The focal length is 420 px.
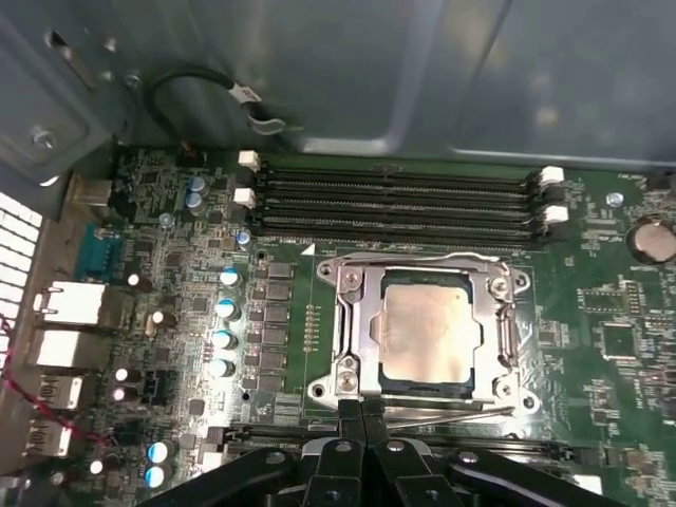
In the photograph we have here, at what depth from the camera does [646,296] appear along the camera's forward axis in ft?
0.655

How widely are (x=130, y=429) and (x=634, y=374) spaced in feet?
0.745

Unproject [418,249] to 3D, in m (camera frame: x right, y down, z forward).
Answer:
(0.041, -0.004, 0.204)

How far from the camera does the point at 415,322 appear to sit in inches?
7.40

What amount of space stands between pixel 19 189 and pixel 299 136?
122mm

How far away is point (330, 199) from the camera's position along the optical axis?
8.30 inches

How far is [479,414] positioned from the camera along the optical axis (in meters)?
0.182

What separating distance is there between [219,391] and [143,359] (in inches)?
1.51

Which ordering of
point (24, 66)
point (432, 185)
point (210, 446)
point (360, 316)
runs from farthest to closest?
point (432, 185) > point (360, 316) > point (210, 446) > point (24, 66)

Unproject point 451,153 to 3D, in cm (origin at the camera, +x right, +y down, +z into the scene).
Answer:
(6.0, -5.4, 21.5)

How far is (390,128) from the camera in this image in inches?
7.96

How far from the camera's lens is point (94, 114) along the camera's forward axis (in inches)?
6.23

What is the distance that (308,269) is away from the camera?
203 millimetres

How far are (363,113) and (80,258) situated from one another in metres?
0.146

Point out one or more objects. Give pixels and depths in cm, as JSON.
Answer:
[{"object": "thin metal lever", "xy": [486, 413], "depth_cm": 18.2}, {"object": "case wall", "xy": [424, 75], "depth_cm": 16.4}, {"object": "cpu cover", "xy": [358, 316], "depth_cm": 19.1}]

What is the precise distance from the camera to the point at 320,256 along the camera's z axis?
0.671 ft

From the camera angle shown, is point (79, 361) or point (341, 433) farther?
point (79, 361)

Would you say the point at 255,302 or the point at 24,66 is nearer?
the point at 24,66
